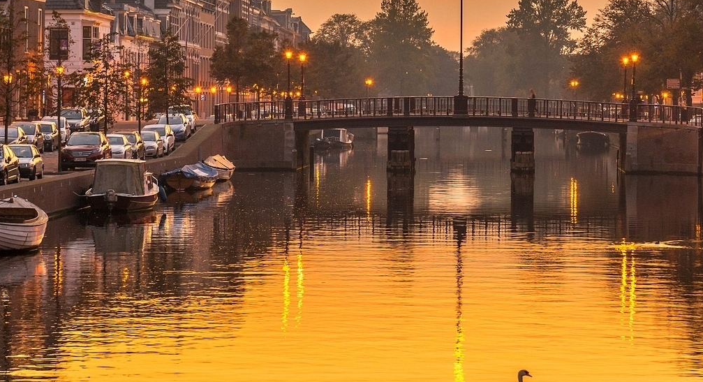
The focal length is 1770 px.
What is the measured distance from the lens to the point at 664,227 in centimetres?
7508

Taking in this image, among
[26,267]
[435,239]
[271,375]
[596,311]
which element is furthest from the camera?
[435,239]

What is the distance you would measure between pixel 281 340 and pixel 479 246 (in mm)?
27788

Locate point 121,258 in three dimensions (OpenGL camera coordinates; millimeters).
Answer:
(-7602, -2217, -59461)

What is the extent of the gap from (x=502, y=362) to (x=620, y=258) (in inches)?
985

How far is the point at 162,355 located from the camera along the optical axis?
1472 inches

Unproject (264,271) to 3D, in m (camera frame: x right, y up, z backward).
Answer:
(-2.72, -2.51, -55.82)

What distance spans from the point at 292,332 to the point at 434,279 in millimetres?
13316

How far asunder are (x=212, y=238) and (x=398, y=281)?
54.7 feet

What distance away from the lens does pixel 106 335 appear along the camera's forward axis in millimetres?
40645

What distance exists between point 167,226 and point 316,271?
64.2 ft

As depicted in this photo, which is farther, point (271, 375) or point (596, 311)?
point (596, 311)

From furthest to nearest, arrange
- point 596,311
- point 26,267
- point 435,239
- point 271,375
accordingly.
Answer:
point 435,239, point 26,267, point 596,311, point 271,375

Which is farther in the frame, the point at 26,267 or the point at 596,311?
the point at 26,267

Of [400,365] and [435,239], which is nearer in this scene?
[400,365]

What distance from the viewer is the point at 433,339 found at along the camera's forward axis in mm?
39651

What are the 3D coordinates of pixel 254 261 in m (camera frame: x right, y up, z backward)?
(-3.20, -2.33, -59.04)

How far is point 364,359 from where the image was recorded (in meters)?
36.8

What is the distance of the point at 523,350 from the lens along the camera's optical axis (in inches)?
1497

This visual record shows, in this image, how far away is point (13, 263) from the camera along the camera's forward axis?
5640 centimetres

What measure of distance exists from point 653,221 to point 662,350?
41155mm

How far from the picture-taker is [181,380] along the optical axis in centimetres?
3398

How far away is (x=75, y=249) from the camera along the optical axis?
6197 cm
